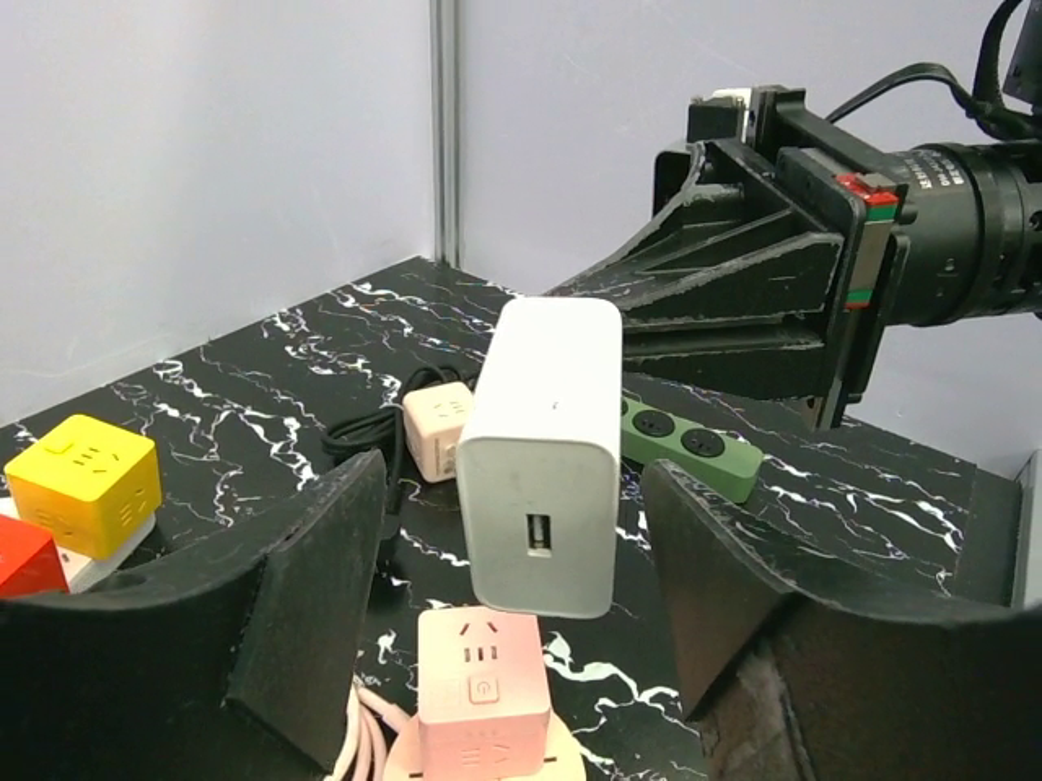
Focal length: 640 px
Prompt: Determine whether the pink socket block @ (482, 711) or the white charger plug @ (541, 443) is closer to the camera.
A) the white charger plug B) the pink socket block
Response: A

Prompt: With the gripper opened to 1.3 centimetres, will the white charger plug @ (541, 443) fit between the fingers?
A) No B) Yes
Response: A

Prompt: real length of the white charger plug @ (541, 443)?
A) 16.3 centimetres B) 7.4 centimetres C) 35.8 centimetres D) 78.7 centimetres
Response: B

